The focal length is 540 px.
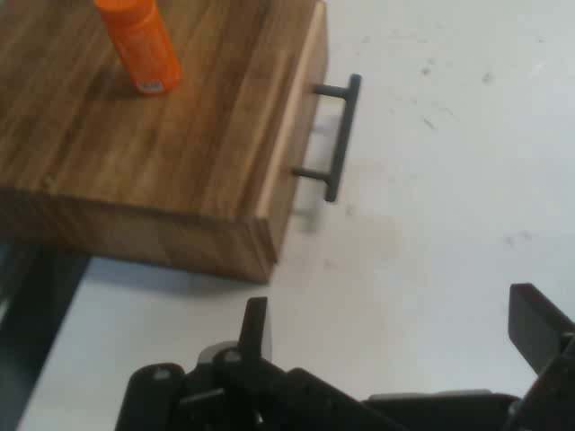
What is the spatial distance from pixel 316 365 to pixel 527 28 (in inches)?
22.30

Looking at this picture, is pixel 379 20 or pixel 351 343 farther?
pixel 379 20

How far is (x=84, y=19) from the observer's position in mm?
652

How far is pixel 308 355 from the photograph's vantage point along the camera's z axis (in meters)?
0.559

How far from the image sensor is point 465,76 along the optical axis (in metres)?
0.740

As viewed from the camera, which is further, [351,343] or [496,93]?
[496,93]

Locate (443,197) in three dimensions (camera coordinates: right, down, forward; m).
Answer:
(0.183, -0.020, 0.644)

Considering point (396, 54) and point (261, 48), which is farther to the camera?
point (396, 54)

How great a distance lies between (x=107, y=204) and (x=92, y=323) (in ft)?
0.511

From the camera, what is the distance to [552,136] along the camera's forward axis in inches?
26.63

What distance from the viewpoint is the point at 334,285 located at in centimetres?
59.7

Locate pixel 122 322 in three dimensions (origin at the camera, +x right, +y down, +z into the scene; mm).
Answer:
(-179, 117, 593)

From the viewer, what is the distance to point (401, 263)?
60.4cm

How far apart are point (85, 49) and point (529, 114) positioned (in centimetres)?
54.6

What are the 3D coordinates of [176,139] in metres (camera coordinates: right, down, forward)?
(-0.112, -0.076, 0.546)

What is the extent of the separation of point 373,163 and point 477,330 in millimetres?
235

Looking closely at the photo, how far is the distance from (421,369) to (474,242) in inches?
6.26

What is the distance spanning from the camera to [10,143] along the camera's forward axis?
560mm

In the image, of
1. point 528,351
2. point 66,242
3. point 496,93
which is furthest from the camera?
point 496,93

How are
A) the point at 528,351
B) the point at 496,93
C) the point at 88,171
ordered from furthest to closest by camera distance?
the point at 496,93 → the point at 88,171 → the point at 528,351

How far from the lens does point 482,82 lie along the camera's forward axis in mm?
732

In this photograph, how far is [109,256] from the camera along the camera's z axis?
0.622 meters

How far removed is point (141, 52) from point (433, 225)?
366 mm
